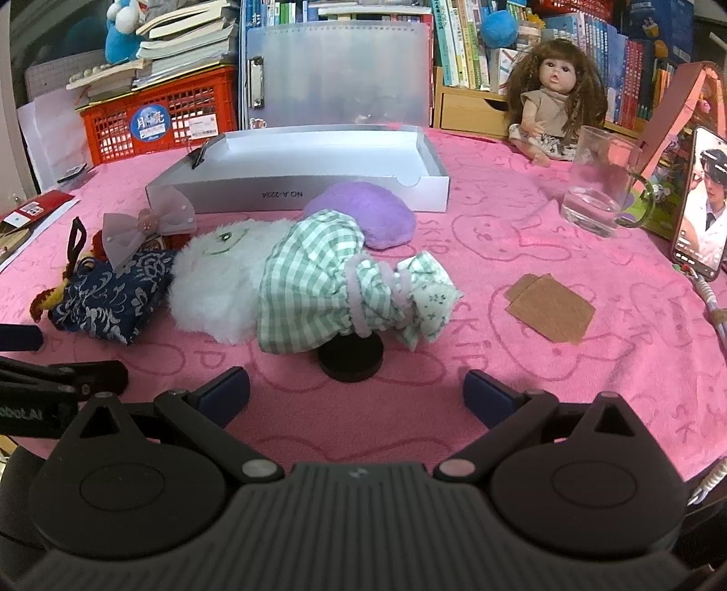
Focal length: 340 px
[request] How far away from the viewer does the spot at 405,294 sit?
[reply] Approximately 15.1 centimetres.
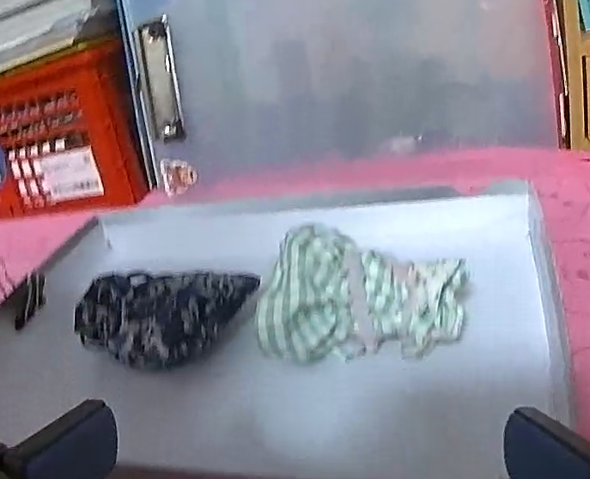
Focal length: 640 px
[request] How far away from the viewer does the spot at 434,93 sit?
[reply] Approximately 47.5 centimetres.
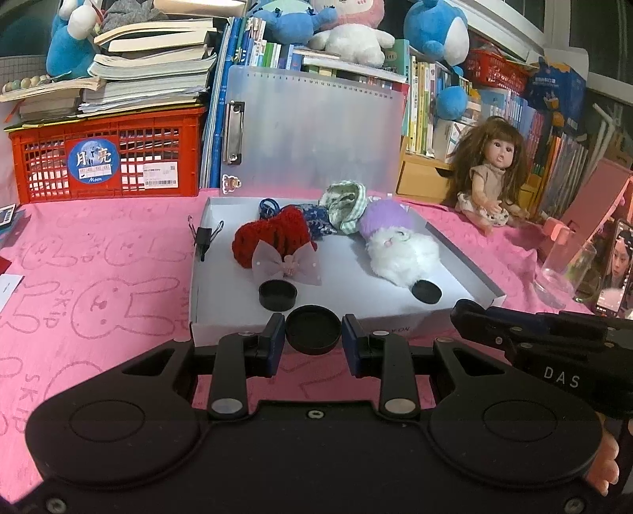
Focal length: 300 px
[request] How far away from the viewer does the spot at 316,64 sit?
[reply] Approximately 44.2 centimetres.
